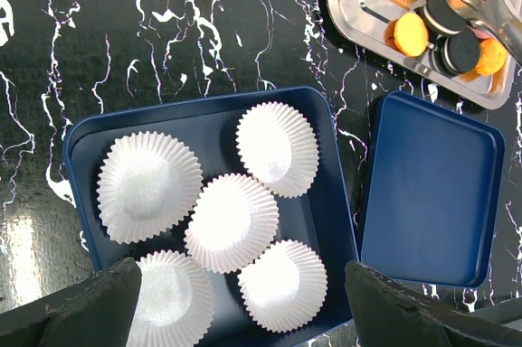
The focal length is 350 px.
From the camera's point of view, which way should the gripper move to reach the orange cookie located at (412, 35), right or left?
Answer: right
From which side should air be blown at the metal tray located at (363, 20) to move it away from the photo's middle, left or right?
Answer: left
From the camera's view, is it false that the blue lid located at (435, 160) is to the right of the gripper?
Answer: no
